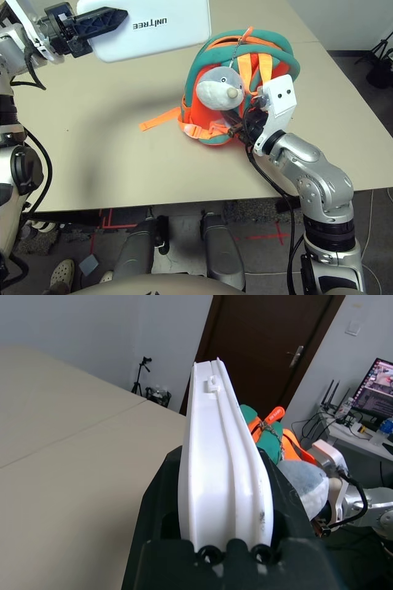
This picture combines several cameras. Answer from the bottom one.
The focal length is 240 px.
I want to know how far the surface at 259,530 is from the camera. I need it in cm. 7 cm
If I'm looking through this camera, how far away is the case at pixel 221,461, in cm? 8 cm
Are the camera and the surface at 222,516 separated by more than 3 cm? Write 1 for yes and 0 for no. 1
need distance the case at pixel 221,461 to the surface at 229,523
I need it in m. 0.02 m
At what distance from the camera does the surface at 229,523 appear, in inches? 3 in
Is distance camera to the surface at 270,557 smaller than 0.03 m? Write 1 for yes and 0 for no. 0
